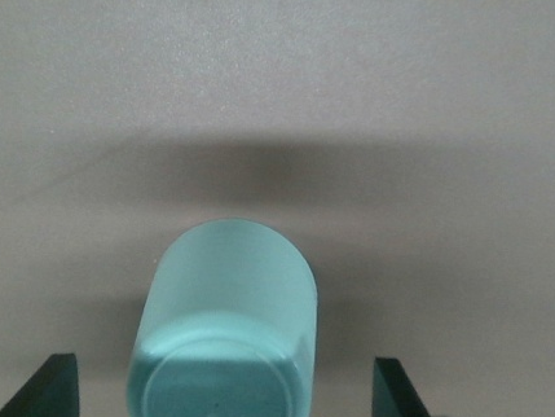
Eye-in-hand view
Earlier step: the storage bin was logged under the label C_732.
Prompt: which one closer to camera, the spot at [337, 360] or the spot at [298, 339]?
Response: The spot at [298, 339] is closer to the camera.

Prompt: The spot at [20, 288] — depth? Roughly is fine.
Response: 22 cm, roughly.

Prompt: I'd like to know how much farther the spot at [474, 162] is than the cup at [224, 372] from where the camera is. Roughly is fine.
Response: 7 cm more distance.

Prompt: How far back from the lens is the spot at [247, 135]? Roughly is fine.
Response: Somewhere near 21 cm.

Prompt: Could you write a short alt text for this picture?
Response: Pale mint-green cup between two dark gripper fingers

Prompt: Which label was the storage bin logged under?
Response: C_732

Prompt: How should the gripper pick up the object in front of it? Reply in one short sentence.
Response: Center the fingers on either side of it and close them gently so it isn't squeezed out of shape.

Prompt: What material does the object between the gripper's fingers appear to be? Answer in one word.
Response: Plastic

